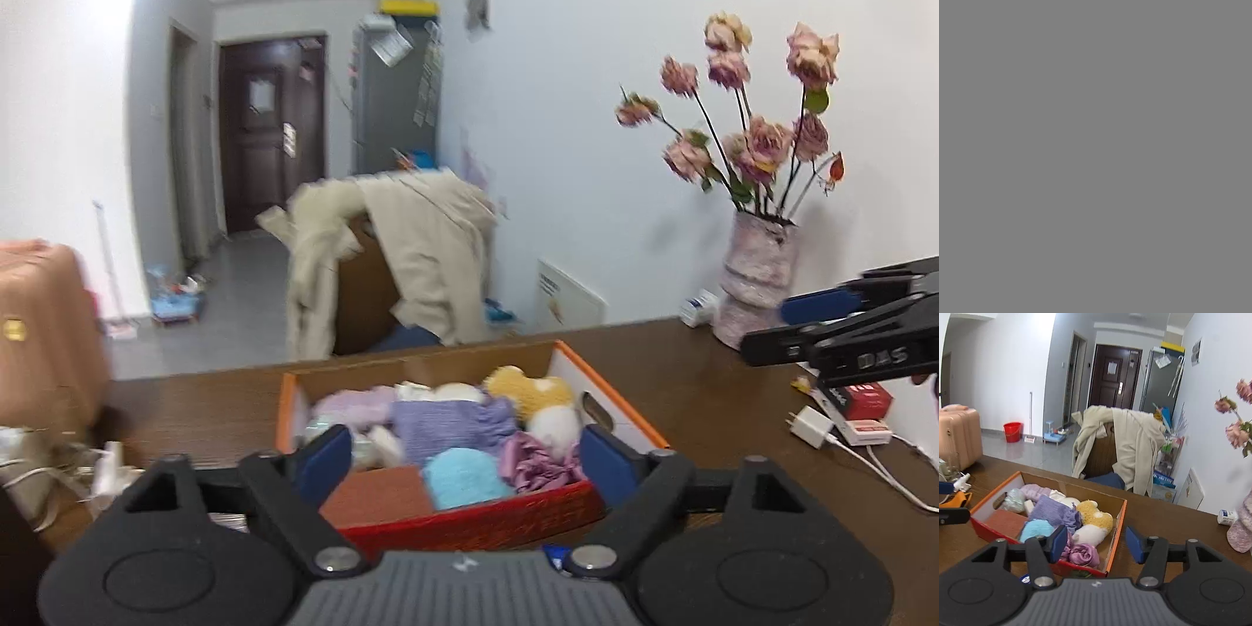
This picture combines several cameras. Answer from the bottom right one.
Measured in 3D, the distance from the shiny purple satin cloth at x=1083, y=555 to the orange-rimmed cardboard box at x=1120, y=519 is 11.6 cm.
Looking through the camera, the shiny purple satin cloth at x=1083, y=555 is about 29.6 cm away.
Looking at point x=1108, y=348 and the orange-rimmed cardboard box at x=1120, y=519, the one further back is point x=1108, y=348.
Point x=1231, y=453 sits 69.5 cm from the camera.
The real-world distance between the dark wooden table at x=1181, y=525 and point x=1041, y=394 is approximately 259.6 cm.
From the lens, the dark wooden table at x=1181, y=525 is about 47.0 cm away.
